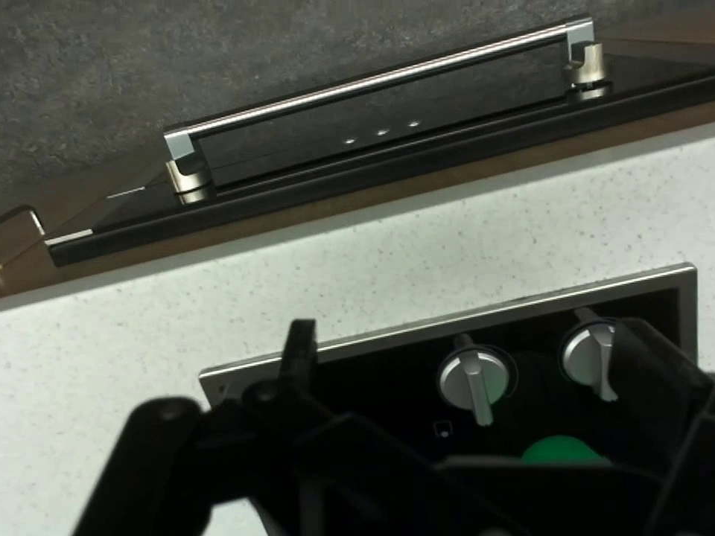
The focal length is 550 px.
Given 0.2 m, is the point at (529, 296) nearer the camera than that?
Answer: no
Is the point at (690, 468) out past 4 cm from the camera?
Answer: yes
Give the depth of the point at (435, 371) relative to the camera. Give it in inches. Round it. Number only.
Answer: 13
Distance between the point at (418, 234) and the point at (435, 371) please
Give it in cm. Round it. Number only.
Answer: 9
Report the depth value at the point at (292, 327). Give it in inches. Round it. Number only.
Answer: 6
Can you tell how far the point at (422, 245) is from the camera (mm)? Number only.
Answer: 307
